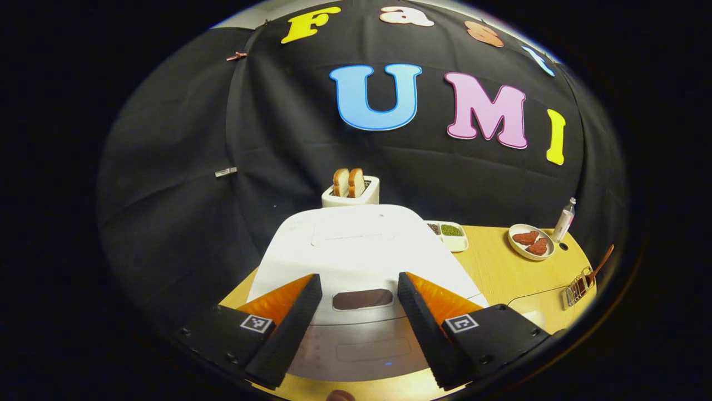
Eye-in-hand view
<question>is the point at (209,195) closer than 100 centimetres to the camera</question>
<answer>Yep</answer>
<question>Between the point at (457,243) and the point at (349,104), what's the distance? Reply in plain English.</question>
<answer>The Euclidean distance from the point at (457,243) to the point at (349,104) measures 60.7 centimetres.</answer>
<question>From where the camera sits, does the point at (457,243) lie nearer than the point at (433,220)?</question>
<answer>Yep</answer>
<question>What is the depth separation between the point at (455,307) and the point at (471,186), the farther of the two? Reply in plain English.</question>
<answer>With the point at (455,307) set to zero depth, the point at (471,186) sits at 45.4 centimetres.</answer>
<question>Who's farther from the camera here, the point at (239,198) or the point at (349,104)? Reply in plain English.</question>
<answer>Of the point at (239,198) and the point at (349,104), the one farther from the camera is the point at (239,198).</answer>
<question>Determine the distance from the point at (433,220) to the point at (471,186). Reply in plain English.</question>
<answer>Going straight from the point at (433,220) to the point at (471,186) covers 21.4 centimetres.</answer>
